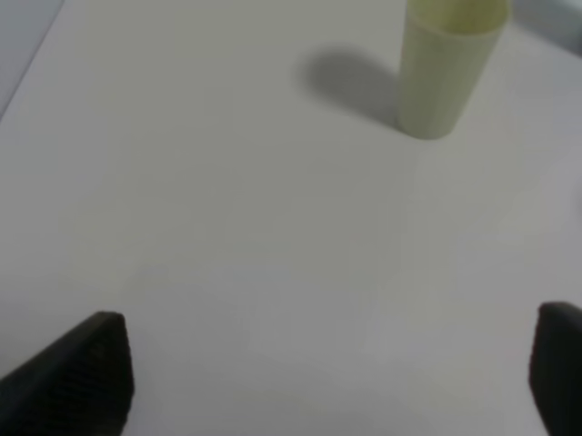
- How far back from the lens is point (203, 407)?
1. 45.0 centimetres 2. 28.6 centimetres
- 2.
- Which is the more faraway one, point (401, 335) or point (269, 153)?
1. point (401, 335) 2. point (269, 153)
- 2.
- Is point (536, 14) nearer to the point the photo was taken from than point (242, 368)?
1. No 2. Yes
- 1.
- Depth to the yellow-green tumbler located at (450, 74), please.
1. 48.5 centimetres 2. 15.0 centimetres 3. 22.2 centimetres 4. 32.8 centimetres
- 4.
